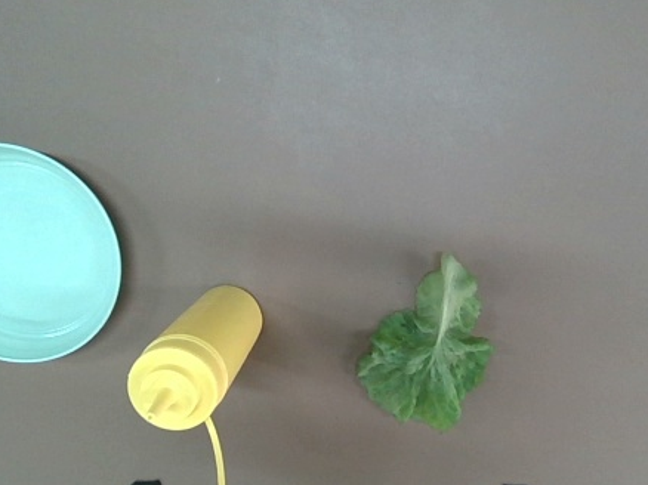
1. In a per-half count of items, which half's total, right or left, does the yellow squeeze bottle at column 182, row 376 not add to?
right
2. To put the leaf on the opposite side of the yellow squeeze bottle at column 182, row 376 in the camera's view, should it be moved right or left?
left
3. Would the right arm have the shorter reach to the mint-green plate at column 8, row 243, if arms stood at the photo's left and right edges?
no
